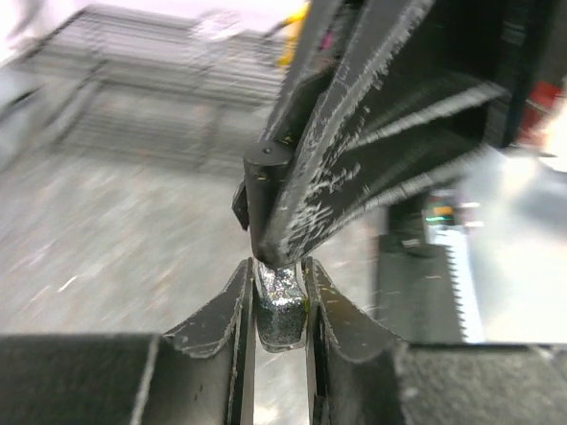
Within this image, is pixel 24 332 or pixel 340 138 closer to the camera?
pixel 340 138

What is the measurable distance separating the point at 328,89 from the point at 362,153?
0.071ft

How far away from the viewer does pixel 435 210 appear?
0.59m

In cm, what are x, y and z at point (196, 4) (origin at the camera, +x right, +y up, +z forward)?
(-16.3, 38.8, 70.6)

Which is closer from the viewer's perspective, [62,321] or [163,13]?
[62,321]

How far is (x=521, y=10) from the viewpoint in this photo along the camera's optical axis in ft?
0.30

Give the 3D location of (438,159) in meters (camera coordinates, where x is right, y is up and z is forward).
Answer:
(0.050, 0.017, 0.120)

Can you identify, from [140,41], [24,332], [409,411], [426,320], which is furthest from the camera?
[140,41]

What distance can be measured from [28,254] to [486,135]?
50.0 cm

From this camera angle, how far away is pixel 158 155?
59.2cm

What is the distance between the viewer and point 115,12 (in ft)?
2.43

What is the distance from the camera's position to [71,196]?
517 millimetres

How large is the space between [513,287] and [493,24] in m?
0.51

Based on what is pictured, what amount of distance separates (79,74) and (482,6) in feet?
2.58

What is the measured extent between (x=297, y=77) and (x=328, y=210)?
3.9 centimetres

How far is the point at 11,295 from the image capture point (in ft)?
1.34

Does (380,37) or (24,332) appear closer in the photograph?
(380,37)

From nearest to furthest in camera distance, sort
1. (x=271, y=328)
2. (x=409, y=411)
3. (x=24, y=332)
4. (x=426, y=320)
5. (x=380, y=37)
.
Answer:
(x=409, y=411), (x=380, y=37), (x=271, y=328), (x=24, y=332), (x=426, y=320)

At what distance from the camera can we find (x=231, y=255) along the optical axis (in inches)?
19.06

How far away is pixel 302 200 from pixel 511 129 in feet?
0.22

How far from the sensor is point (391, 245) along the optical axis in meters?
0.52

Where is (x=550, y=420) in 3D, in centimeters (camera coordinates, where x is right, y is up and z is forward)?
(2.2, -1.7, 3.0)

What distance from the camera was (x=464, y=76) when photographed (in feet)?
0.35
